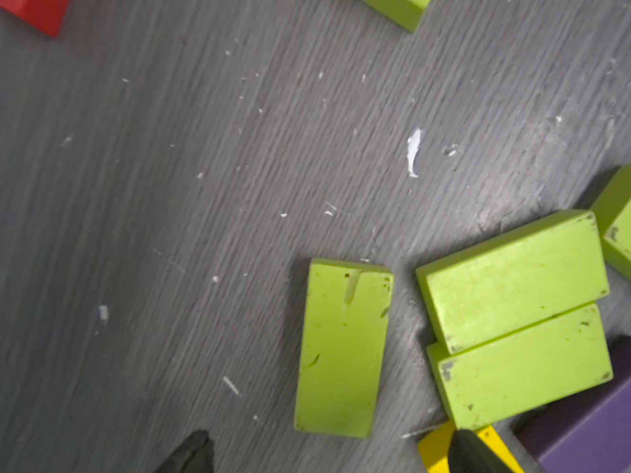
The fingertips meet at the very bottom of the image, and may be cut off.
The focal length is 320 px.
The gripper is lined up with the lone lime block near [343, 347] once it moves 0.6 centimeters to the right and 1.5 centimeters up.
The purple block near [614, 419] sits 11.0 centimeters from the gripper's fingertips.
Distance from the fingertips to the yellow block near [437, 459]: 5.2 centimeters.
In the gripper's forward direction, the gap from the tips to the lone lime block near [343, 347] measures 2.6 centimeters.
